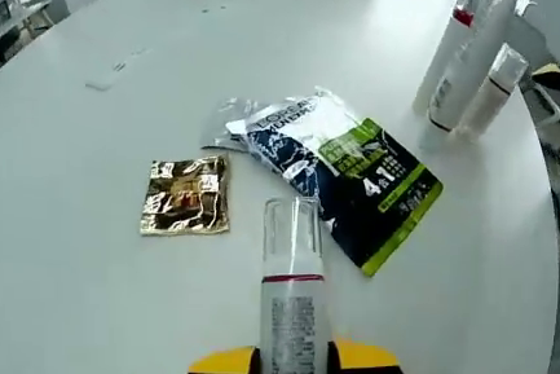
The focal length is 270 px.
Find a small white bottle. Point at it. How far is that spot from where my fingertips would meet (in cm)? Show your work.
Where the fingertips would meet: at (271, 325), depth: about 12.4 cm
Small white bottle: at (292, 302), depth: about 10.4 cm
Forward = object depth - fingertip depth = 10.4 - 12.4 = -2.0 cm
Right of the fingertips: about 0.9 cm
Down from the fingertips: about -1.8 cm
Total distance = sqrt(forward^2 + right^2 + down^2) = sqrt((-2.0)^2 + 0.9^2 + (-1.8)^2) = 2.8 cm
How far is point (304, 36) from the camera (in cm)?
31.9
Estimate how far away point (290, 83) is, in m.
0.26
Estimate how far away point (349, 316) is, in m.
0.16
